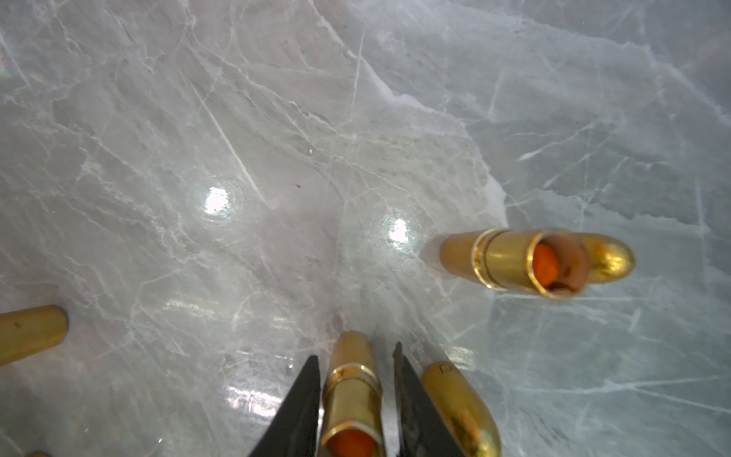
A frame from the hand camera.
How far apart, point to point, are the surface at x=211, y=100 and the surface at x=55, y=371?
approx. 0.134 metres
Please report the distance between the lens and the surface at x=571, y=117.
approx. 0.126 metres
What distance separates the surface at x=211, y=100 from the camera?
approx. 0.125 metres
